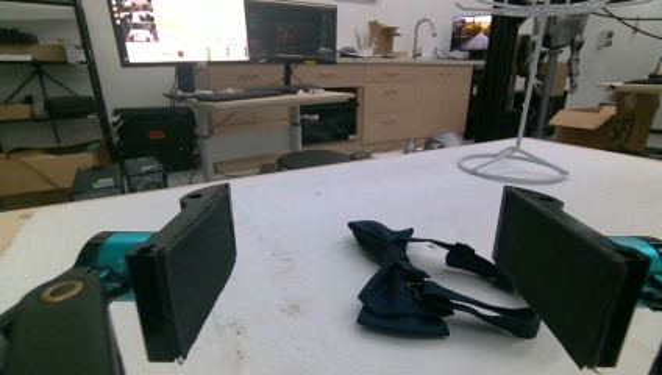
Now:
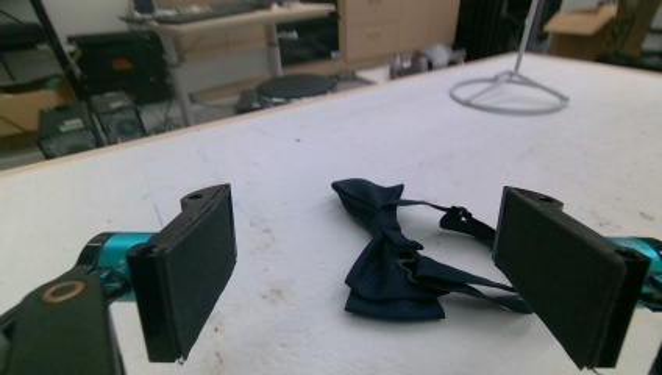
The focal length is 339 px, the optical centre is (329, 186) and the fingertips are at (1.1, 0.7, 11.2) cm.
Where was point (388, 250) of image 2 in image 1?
[398, 274]
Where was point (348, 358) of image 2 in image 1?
[359, 363]
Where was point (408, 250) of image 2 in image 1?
[415, 276]
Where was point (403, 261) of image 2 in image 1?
[411, 284]
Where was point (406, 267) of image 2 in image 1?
[414, 288]
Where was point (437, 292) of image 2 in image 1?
[442, 312]
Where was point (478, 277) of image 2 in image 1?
[480, 301]
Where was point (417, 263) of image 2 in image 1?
[424, 285]
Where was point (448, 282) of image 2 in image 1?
[452, 302]
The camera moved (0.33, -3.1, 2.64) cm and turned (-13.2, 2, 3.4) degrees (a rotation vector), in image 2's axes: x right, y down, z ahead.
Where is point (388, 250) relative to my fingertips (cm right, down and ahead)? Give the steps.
Match in image 1: (398, 274)
Lens distortion: small
With the camera's turn undone = (398, 274) rotated by (13.2, -2, -3.4) degrees = (386, 190)
Disparity in y = 190 - 250 = -60 px
Pixels from centre = 190 - 186 = 4 px
Depth = (focal length * move down - pixels from centre * move ahead) / disparity = (339 * (-3.1) - 4 * 2.64) / (-60) = (-1050.9 - 10.56) / (-60) = -1061.46 / (-60) = 17.7 cm
Right of the camera = (x - centre x) * depth / focal length = (388 - 329) * 17.7 / 339 = 3.1 cm
Down from the camera = (y - centre y) * depth / focal length = (250 - 186) * 17.7 / 339 = 3.3 cm
Offset = (right, down, depth) - fingertips = (3.1, 3.3, 17.7) - (1.1, 0.7, 11.2) = (2.0, 2.6, 6.5) cm
Between the fingers? no
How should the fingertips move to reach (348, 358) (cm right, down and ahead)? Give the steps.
Match in image 1: (359, 363)
Lens distortion: small
With the camera's turn undone = (359, 363) rotated by (13.2, -2, -3.4) degrees = (352, 271)
Disparity in y = 271 - 358 = -87 px
Pixels from centre = 271 - 186 = 85 px
Depth = (focal length * move down - pixels from centre * move ahead) / disparity = (339 * (-3.1) - 85 * 2.64) / (-87) = (-1050.9 - 224.4) / (-87) = -1275.3 / (-87) = 14.7 cm
Right of the camera = (x - centre x) * depth / focal length = (348 - 329) * 14.7 / 339 = 0.8 cm
Down from the camera = (y - centre y) * depth / focal length = (358 - 186) * 14.7 / 339 = 7.5 cm
Offset = (right, down, depth) - fingertips = (0.8, 7.5, 14.7) - (1.1, 0.7, 11.2) = (-0.3, 6.8, 3.5) cm
Between the fingers? no
